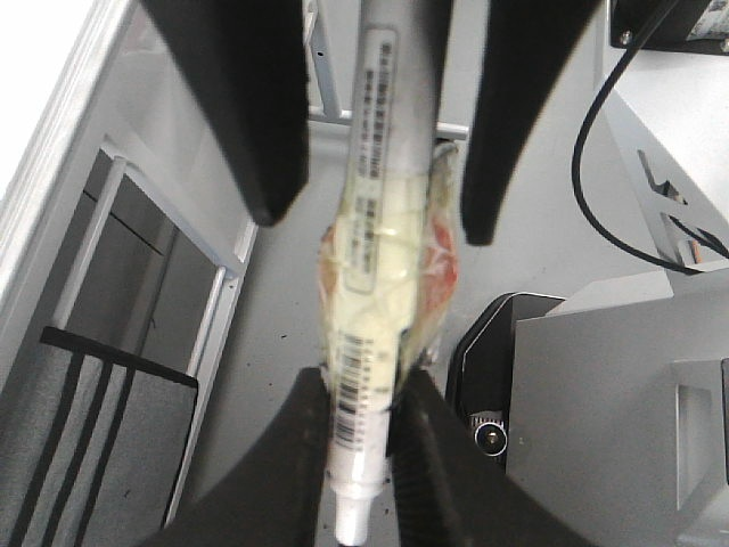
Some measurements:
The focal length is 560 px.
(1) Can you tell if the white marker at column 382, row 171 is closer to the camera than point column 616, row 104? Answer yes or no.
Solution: yes
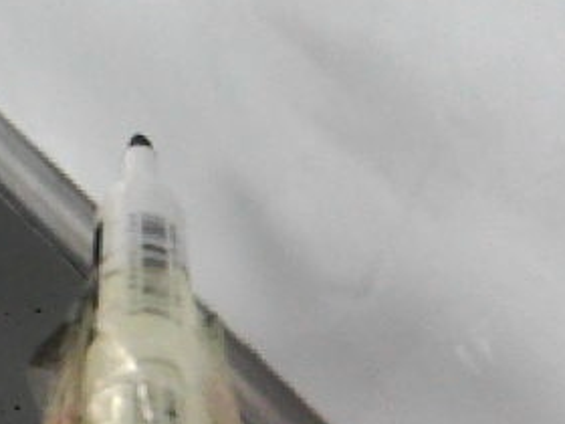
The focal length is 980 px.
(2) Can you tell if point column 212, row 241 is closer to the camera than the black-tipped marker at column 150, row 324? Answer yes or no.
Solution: no
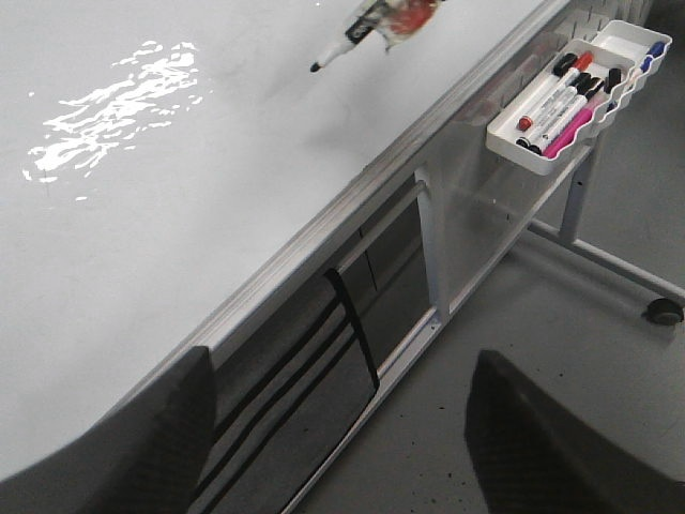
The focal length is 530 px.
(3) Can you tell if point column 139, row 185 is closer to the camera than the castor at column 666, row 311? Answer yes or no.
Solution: yes
